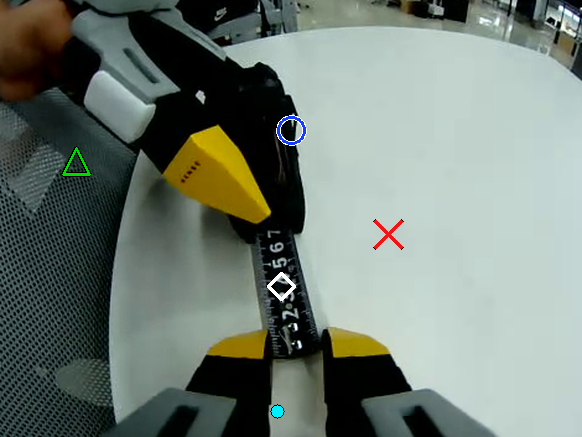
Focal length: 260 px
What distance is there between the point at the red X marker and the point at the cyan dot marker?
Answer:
About 11.9 cm
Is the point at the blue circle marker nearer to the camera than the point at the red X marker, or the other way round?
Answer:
The point at the blue circle marker
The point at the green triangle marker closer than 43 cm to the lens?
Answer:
Yep
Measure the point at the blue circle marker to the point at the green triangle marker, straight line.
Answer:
About 19.9 cm
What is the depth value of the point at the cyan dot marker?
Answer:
About 10.4 cm
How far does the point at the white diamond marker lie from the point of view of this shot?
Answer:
About 12.9 cm
